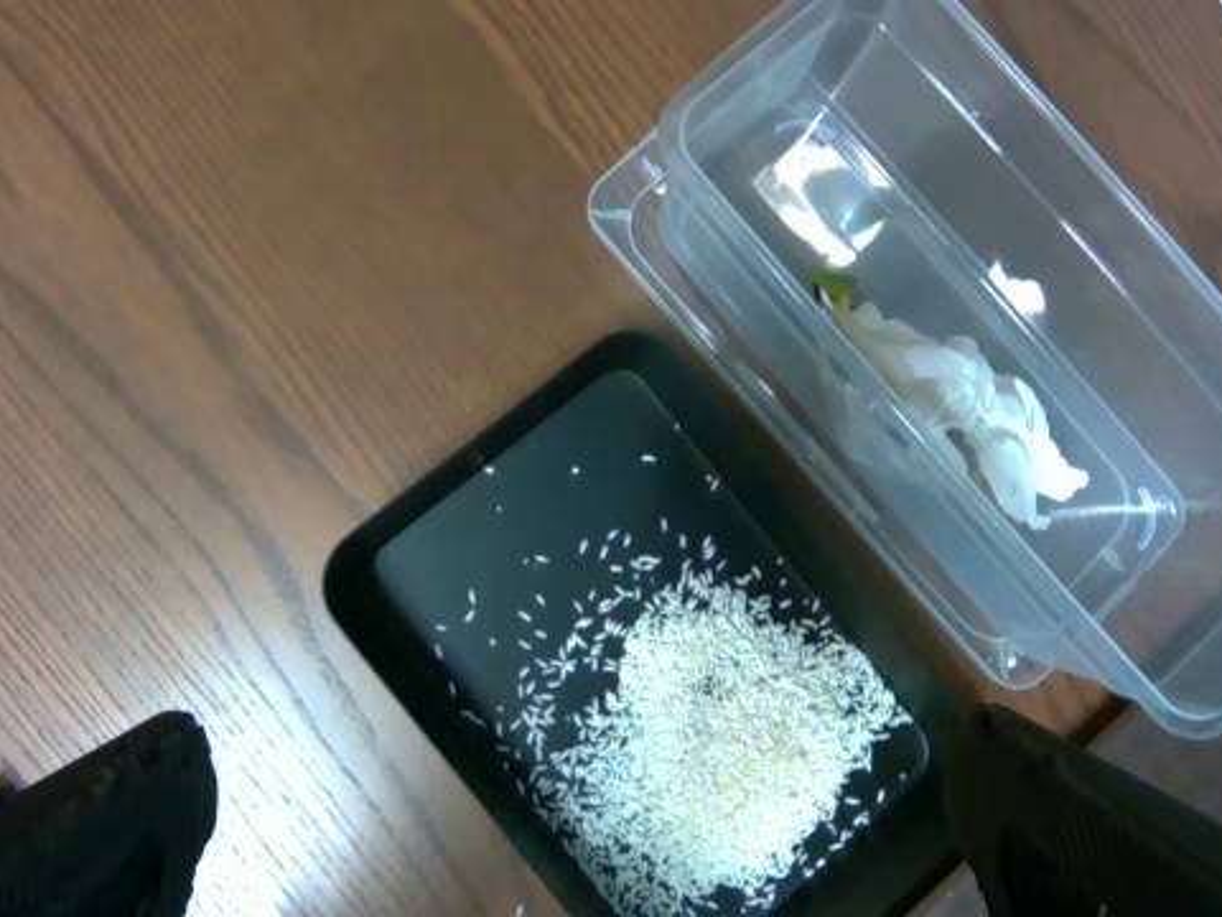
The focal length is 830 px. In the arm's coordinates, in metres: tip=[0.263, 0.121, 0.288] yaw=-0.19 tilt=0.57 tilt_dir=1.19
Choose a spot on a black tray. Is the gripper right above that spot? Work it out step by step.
Black tray: at (604, 457)
Spot straight below the gripper: (494, 598)
Offset right in the picture ≈ 0.052 m
Offset up in the picture ≈ 0.068 m
Picture right, in the arm's axes = (cos(yaw), sin(yaw)) = (cos(-0.19), sin(-0.19)) = (0.982, -0.189)
Picture up, in the arm's axes = (-sin(yaw), cos(yaw)) = (0.189, 0.982)
Move = offset right × picture right + offset up × picture up = 0.052 × (0.982, -0.189) + 0.068 × (0.189, 0.982) = (0.064, 0.057) m
New position = tip + move = (0.263, 0.121) + (0.064, 0.057) = (0.327, 0.178) m
Distance to move = √(0.064² + 0.057²) = 0.086 m
Lined up (within 0.02 m)? 0.086 ≥ 0.02, so no
